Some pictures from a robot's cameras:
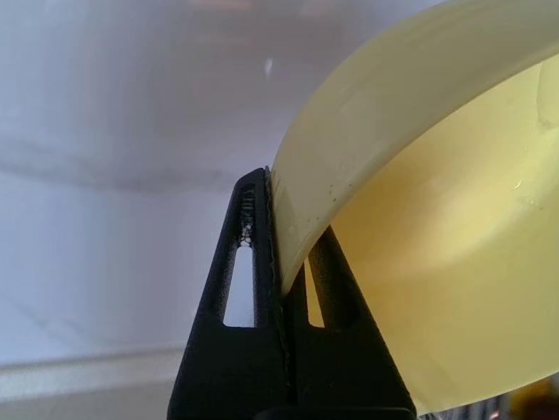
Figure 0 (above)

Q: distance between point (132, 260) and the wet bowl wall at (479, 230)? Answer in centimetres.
approximately 32.7cm

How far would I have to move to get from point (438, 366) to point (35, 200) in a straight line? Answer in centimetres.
approximately 32.7cm

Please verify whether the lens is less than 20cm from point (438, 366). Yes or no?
yes

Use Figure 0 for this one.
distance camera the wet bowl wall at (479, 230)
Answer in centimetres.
approximately 17.8cm

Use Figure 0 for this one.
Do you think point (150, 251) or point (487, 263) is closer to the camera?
point (487, 263)

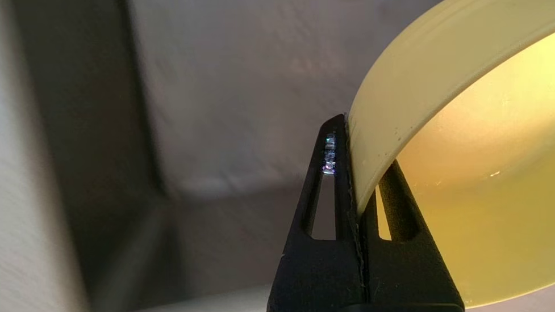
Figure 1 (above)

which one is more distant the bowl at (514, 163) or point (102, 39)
point (102, 39)

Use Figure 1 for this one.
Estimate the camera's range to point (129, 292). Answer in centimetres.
approximately 26.8cm

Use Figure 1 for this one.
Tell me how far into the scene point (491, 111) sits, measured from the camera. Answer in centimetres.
approximately 14.9cm

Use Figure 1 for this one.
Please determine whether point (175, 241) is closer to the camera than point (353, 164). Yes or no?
no

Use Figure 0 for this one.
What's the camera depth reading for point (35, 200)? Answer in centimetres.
approximately 36.0cm

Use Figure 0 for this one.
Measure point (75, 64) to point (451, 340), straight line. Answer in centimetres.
approximately 29.5cm

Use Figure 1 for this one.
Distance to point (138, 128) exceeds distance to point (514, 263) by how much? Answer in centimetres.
approximately 22.4cm

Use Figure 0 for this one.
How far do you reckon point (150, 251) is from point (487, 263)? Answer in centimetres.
approximately 31.8cm

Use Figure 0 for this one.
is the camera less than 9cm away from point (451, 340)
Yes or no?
no

